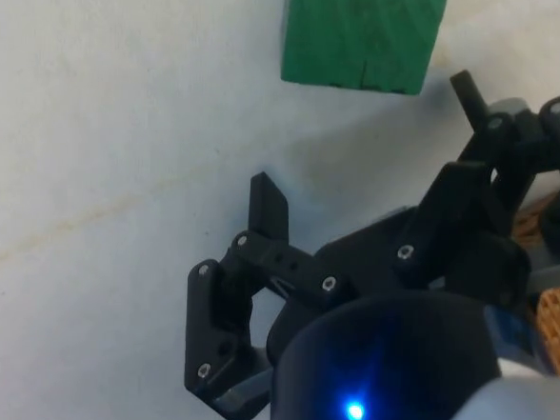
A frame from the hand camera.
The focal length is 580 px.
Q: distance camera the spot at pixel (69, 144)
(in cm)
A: 26.7 centimetres
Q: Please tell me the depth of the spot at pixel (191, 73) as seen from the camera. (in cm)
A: 24.6 centimetres
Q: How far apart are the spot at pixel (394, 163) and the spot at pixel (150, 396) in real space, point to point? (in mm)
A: 227 millimetres
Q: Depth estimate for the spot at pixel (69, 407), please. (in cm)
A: 38.7 centimetres
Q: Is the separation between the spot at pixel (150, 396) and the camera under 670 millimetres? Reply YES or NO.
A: YES
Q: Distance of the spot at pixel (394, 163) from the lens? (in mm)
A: 272 millimetres
